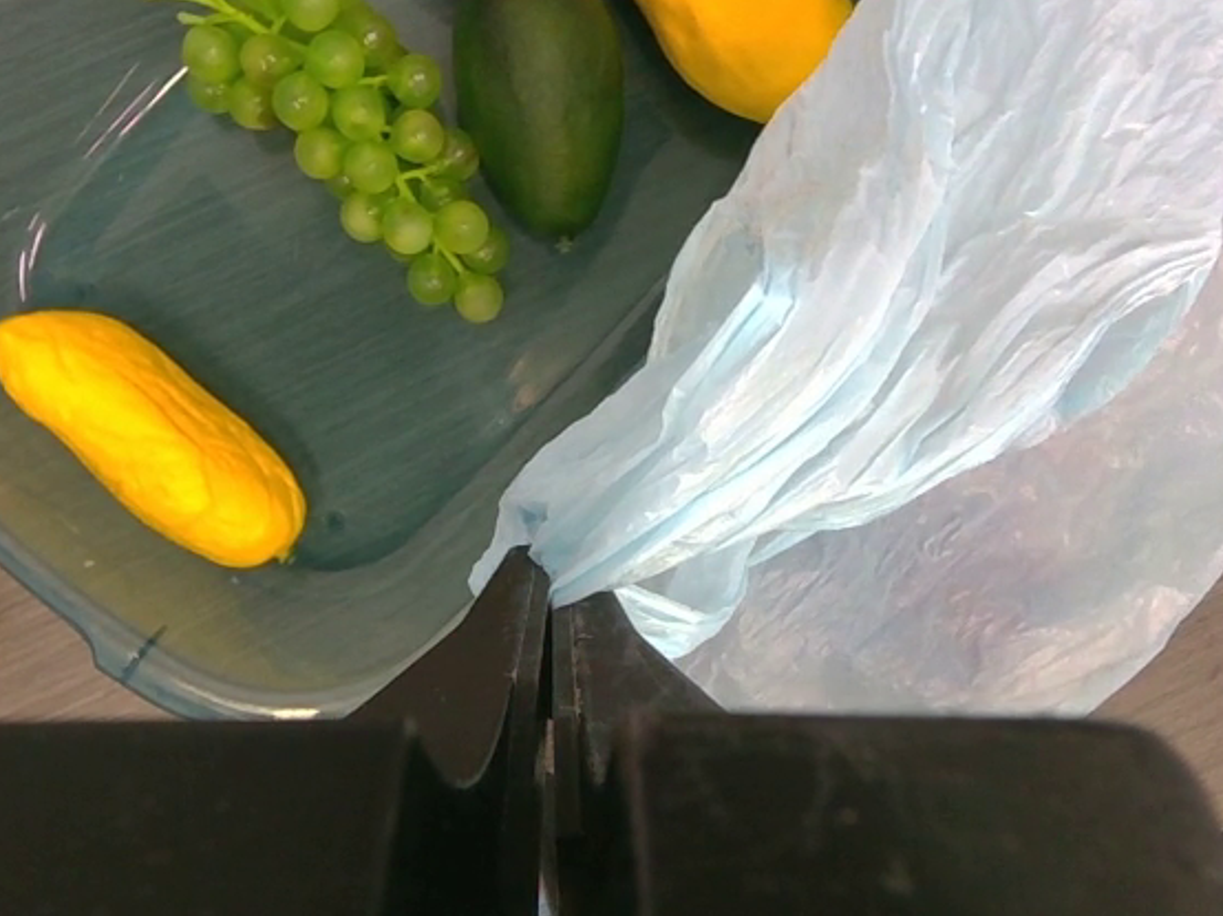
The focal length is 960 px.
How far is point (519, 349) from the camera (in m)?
0.379
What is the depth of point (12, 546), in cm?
29.0
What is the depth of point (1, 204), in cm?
35.5
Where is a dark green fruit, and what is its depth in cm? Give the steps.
Location: (533, 34)
Edges: (457, 95), (620, 87)
Size in the image = √((620 - 457)² + (95 - 87)²) = 163 px
True size ≈ 5.6 cm
Distance from the camera = focal length · true size / size in the image = 960 · 5.6 / 163 = 33.0 cm
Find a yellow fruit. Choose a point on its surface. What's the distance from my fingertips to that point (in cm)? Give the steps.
Where the fingertips would meet: at (542, 564), depth ≈ 14.9 cm
Yellow fruit: at (155, 438), depth ≈ 32.2 cm
Ahead = object depth - fingertip depth = 32.2 - 14.9 = 17.3 cm
Right of the fingertips ≈ -13.4 cm
Down from the fingertips ≈ -2.1 cm
Total distance = √(ahead² + right² + down²) = √(17.3² + (-13.4)² + (-2.1)²) = 22.0 cm
